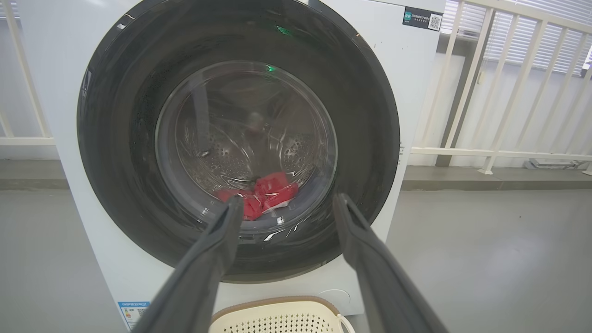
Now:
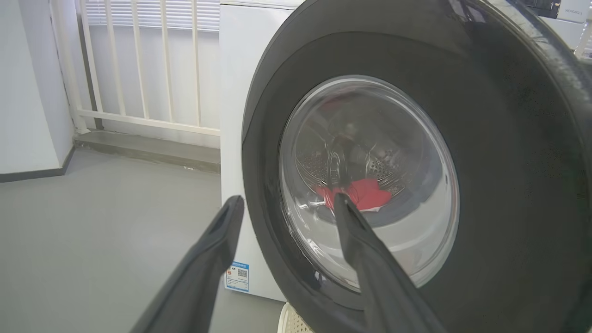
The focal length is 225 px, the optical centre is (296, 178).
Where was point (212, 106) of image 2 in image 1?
hidden
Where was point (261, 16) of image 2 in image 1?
out of view
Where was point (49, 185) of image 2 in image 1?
out of view
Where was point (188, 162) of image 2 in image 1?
hidden
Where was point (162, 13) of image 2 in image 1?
out of view
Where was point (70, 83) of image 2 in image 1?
out of view
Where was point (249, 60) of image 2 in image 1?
[71, 43]
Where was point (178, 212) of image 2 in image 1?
[65, 250]
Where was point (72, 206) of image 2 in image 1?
out of view
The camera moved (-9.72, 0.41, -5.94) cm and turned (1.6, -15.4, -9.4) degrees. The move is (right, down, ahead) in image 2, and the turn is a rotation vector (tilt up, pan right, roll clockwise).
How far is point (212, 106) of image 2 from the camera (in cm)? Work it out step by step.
Match in image 1: hidden, so can't triangulate
Depth by eye ≈ 140.9 cm
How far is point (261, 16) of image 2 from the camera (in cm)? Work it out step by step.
Match in image 1: out of view, so can't triangulate
Depth by eye ≈ 38.4 cm
